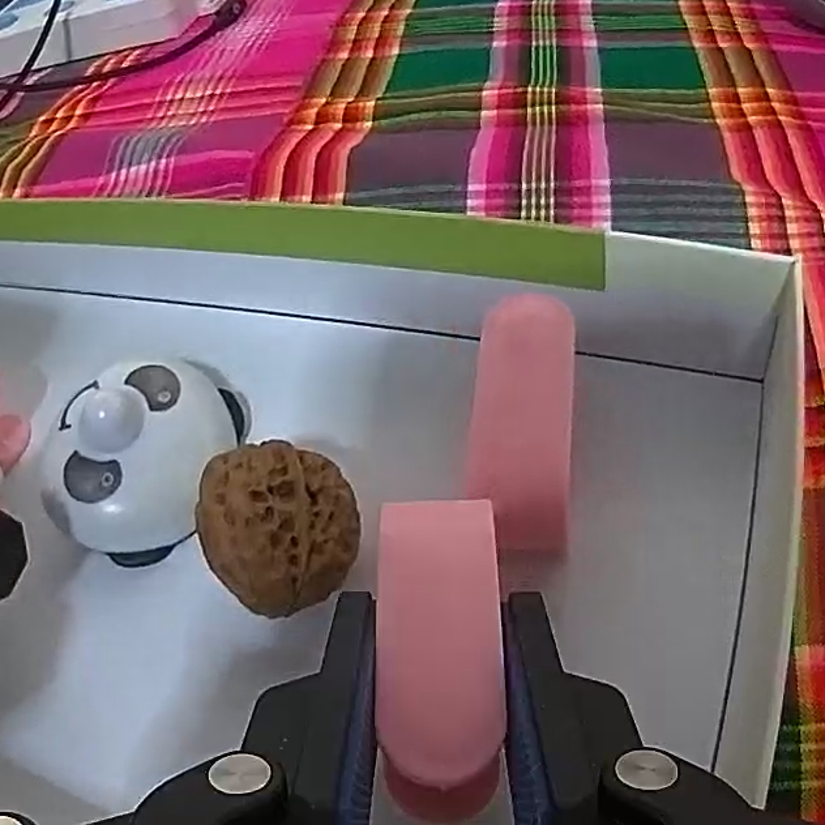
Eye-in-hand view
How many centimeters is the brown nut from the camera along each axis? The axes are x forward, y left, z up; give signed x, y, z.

(13.3, 2.5, -1.9)

